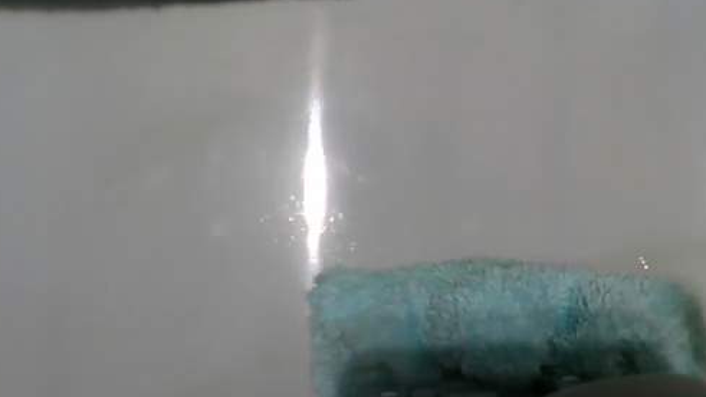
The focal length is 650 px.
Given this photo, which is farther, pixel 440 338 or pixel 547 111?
pixel 547 111

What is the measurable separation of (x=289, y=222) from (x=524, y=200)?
0.290 ft

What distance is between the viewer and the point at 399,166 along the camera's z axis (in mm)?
244

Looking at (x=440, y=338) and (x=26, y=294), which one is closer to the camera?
(x=440, y=338)

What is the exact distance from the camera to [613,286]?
0.158 metres

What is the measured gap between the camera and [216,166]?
24.2 cm

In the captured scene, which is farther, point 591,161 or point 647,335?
point 591,161

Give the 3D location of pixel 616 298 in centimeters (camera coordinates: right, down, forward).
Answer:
(6.4, 2.4, 15.5)

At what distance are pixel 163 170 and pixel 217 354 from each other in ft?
0.228

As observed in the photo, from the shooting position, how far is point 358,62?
0.813ft

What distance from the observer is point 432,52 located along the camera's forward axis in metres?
0.249

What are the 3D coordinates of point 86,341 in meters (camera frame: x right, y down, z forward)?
(-0.094, 0.051, 0.233)

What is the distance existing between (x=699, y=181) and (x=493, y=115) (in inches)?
3.28

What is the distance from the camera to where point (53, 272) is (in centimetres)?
23.5

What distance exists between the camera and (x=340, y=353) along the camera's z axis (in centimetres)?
16.5

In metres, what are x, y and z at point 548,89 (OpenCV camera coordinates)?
(0.075, -0.042, 0.249)

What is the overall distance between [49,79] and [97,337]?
9.5cm

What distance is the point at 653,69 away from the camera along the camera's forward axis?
0.822ft

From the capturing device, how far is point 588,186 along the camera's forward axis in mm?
245

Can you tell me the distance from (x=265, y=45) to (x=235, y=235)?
7.2 centimetres

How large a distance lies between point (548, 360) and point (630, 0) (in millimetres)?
165
